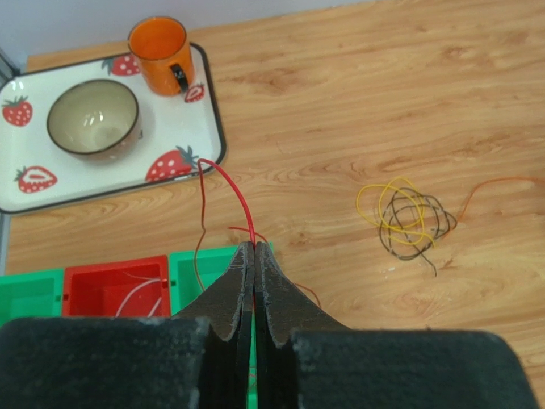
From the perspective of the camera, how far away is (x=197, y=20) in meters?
0.653

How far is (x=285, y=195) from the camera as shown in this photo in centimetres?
53.2

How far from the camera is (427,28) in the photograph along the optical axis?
2.159ft

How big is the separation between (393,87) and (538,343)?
1.344 feet

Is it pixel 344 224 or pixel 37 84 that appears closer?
pixel 344 224

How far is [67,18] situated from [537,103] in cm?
77.2

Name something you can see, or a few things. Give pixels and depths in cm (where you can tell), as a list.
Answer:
- bowl [92, 117]: 54.3 cm
- white cable [131, 293]
- strawberry tray [7, 183]: 53.3 cm
- thin red cable [232, 185]

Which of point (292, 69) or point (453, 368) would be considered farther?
point (292, 69)

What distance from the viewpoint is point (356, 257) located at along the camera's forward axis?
0.496 meters

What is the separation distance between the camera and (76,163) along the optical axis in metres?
0.550

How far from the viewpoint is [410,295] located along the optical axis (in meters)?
0.477

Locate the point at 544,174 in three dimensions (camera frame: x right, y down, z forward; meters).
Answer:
(0.391, -0.043, 0.544)

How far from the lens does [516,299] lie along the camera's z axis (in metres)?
0.474

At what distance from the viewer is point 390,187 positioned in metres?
0.536

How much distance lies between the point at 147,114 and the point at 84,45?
20.8 centimetres

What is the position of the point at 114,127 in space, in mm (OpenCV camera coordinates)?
(-243, -118, 554)

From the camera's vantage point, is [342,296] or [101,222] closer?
[342,296]

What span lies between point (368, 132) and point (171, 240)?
0.337 m
